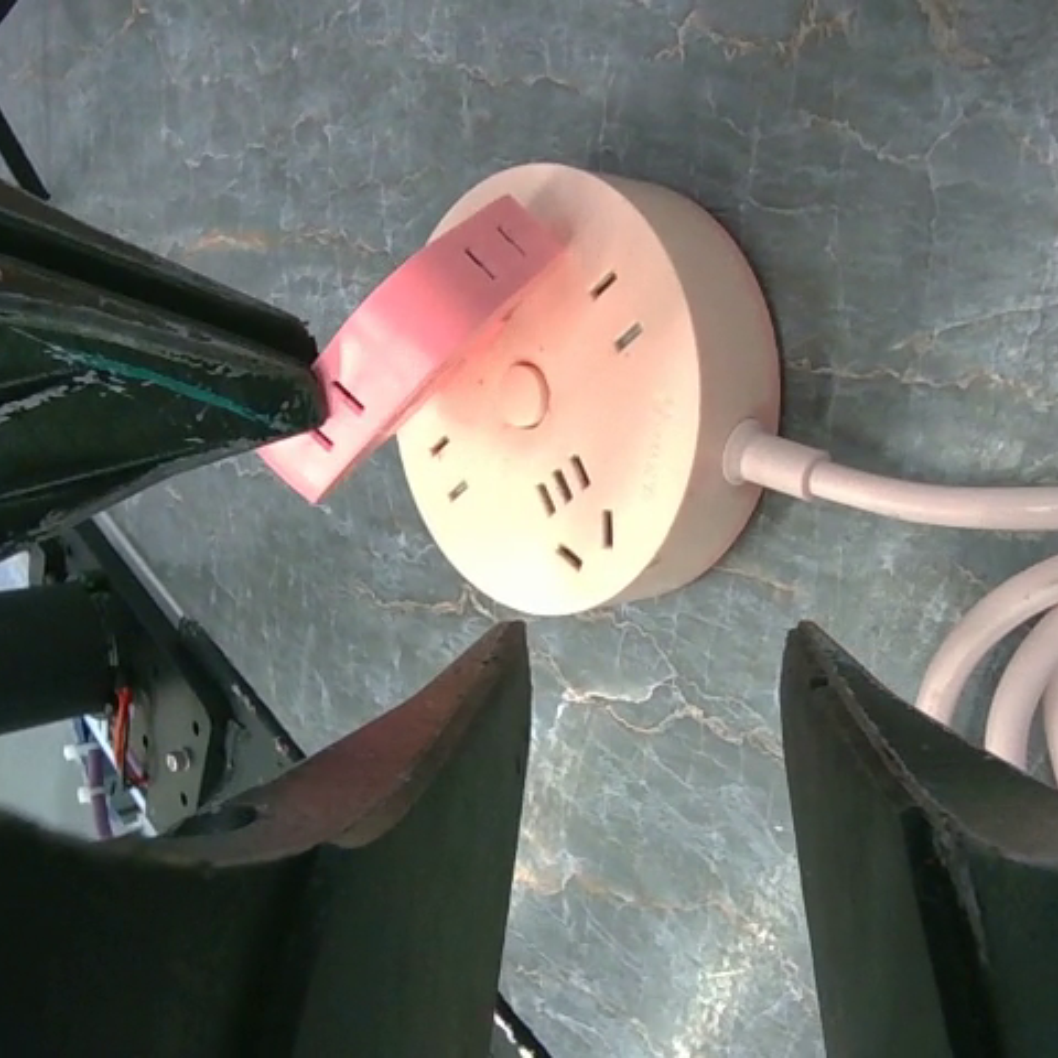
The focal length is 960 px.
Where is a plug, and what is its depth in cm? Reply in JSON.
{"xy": [419, 331], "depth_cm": 16.8}
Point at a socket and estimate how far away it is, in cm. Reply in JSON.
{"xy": [618, 422], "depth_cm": 19.7}
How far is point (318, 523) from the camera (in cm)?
33.2
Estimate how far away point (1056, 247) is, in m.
0.166
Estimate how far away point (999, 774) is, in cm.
8.7
